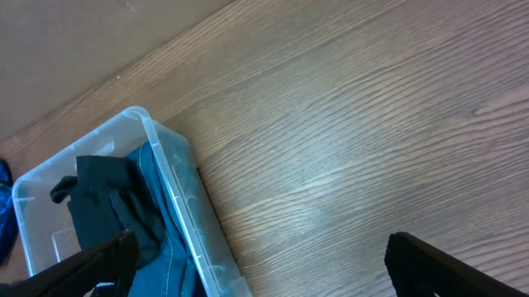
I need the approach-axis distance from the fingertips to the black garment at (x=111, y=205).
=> ~25.4 centimeters
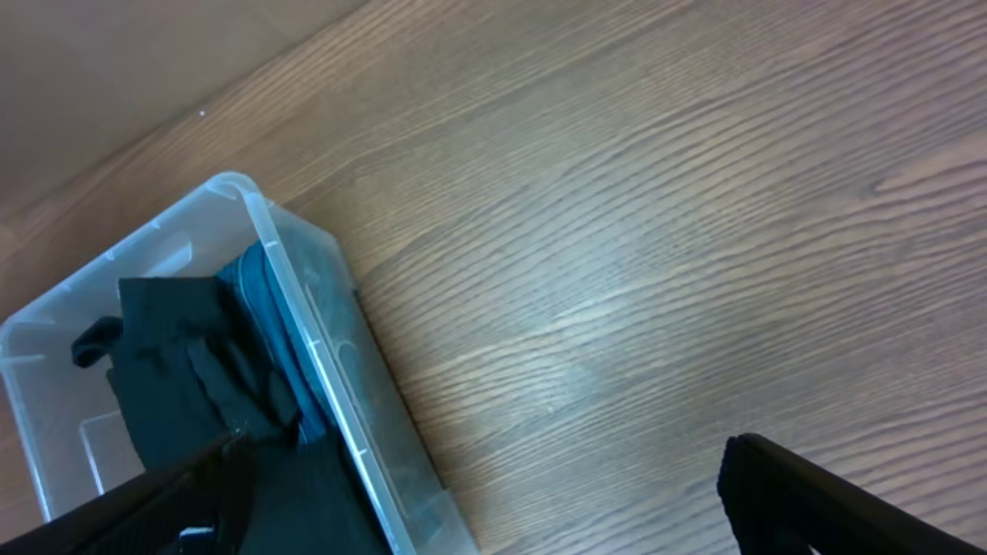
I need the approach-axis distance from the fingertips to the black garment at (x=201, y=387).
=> ~24.9 centimeters
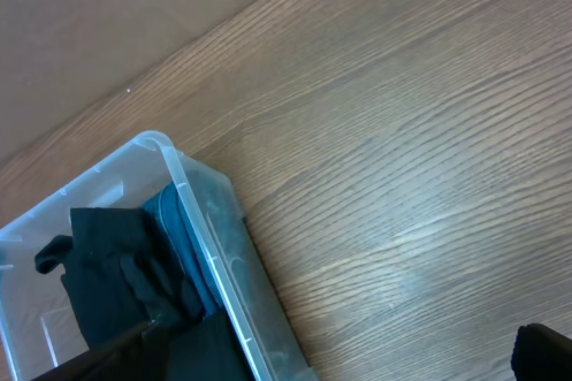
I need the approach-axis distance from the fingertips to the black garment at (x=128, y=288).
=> ~25.0 centimeters
